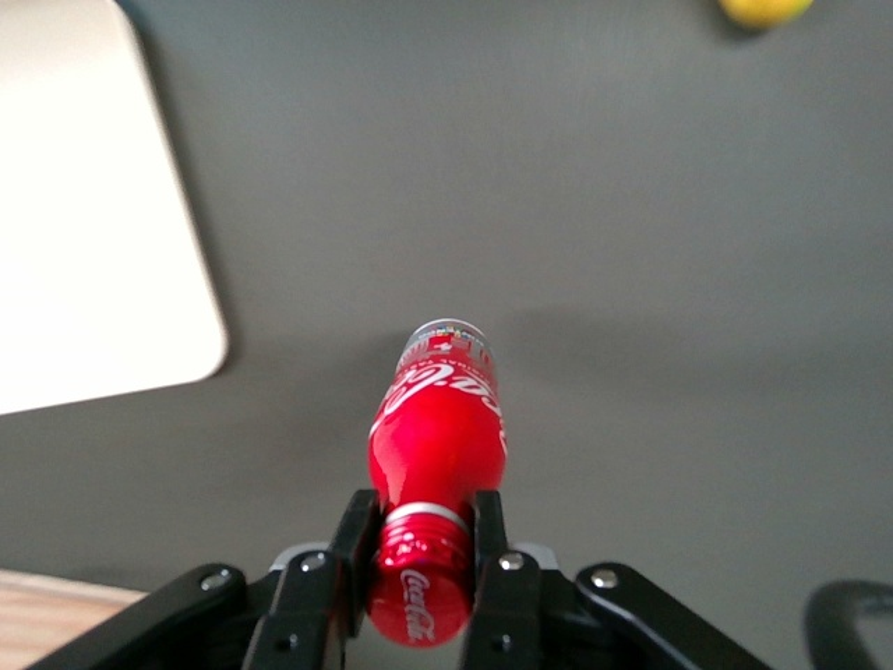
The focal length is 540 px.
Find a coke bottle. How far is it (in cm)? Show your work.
Location: (436, 436)
Endpoints: (372, 482), (498, 483)
Span in the image = √((498 - 372)² + (483 - 482)²) = 126 px
True span ≈ 3.8 cm
Depth = focal length · true span / span in the image = 540 · 3.8 / 126 = 16.3 cm
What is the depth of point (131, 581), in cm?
44.6
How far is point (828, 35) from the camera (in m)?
0.34
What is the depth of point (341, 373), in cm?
39.9
